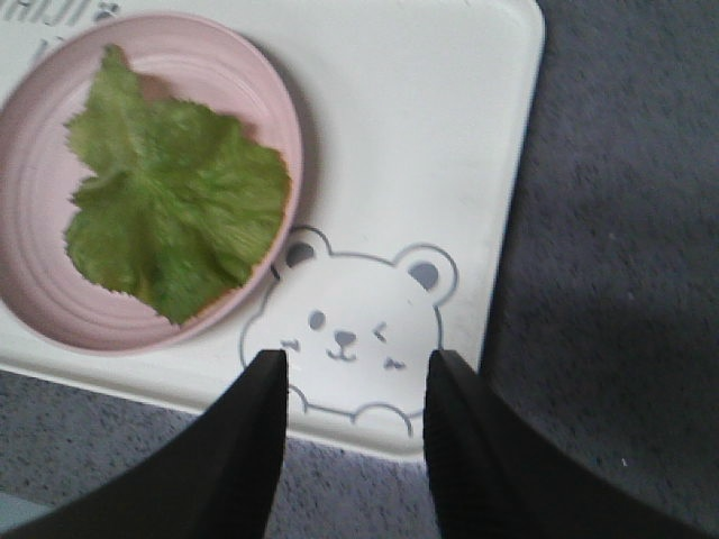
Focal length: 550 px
| the point at (538,147) depth estimate | 29.4 centimeters |
| real distance the point at (609,175) to the point at (612,43) | 7.4 centimeters |
| distance camera to the point at (609,175) | 28.4 centimeters |
| depth at the point at (158,146) | 30.8 centimeters |
